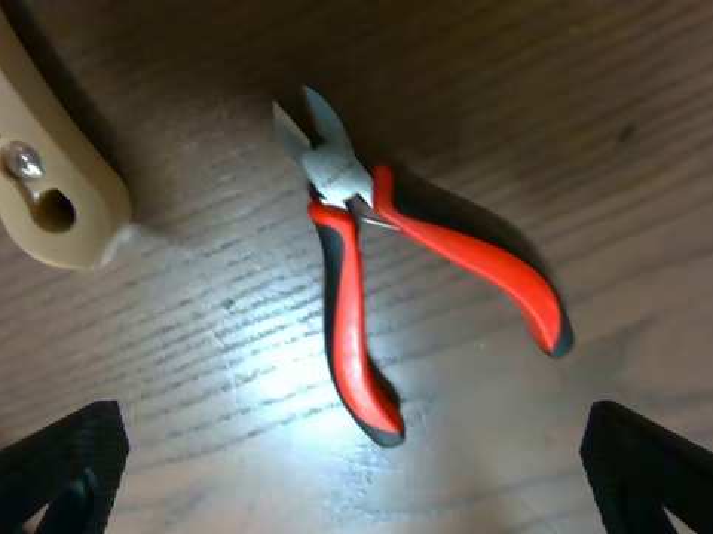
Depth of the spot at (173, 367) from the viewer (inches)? 5.8
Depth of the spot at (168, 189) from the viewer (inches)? 5.1
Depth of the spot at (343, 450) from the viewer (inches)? 6.5
